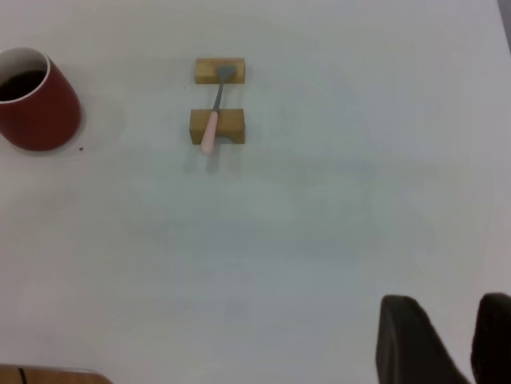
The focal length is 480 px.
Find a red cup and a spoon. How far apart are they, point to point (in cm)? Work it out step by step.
Red cup: at (40, 120), depth ~ 51.5 cm
Spoon: at (226, 71), depth ~ 58.9 cm
Difference in the image plane ~ 20.4 cm
Depth difference = 58.9 - 51.5 = 7.4 cm
Straight-line distance = sqrt(difference in the image plane**2 + depth difference**2) = sqrt(20.4**2 + 7.4**2) = 21.7 cm
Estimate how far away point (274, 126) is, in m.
0.571
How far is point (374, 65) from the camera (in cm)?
61.2
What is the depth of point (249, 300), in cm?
47.6
